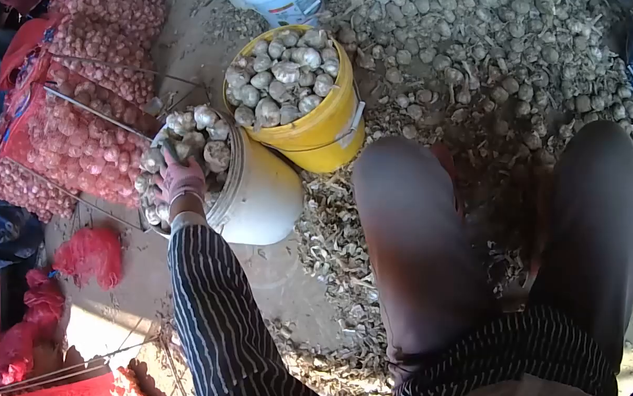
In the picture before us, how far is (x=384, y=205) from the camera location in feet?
1.318

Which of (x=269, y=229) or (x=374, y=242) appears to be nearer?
(x=374, y=242)

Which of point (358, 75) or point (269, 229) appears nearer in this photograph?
point (269, 229)

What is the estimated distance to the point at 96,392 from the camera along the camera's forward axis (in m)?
0.834

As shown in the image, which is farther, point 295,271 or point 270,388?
point 295,271

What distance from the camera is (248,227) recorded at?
747 millimetres

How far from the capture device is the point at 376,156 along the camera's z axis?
40.2 cm

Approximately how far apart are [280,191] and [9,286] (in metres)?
2.398

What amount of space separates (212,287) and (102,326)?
126.8 cm

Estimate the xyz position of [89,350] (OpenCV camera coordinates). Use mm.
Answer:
(-1120, 757, 1172)

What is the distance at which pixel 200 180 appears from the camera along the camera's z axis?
1.787 ft

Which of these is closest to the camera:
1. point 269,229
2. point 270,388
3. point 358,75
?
point 270,388

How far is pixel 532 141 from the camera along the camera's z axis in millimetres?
695

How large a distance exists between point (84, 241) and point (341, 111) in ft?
4.279

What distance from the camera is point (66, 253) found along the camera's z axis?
47.67 inches

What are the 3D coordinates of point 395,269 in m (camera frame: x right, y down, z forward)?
(0.107, 0.094, 0.416)

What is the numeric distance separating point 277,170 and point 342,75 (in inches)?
11.46

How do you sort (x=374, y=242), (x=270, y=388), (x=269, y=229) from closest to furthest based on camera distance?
(x=270, y=388) → (x=374, y=242) → (x=269, y=229)

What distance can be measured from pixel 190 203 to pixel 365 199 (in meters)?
0.284

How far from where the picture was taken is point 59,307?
1.279 m

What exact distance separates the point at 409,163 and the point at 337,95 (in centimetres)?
29.6

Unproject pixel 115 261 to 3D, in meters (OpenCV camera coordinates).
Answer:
(-0.851, 0.262, 1.154)

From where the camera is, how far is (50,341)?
1.216 meters
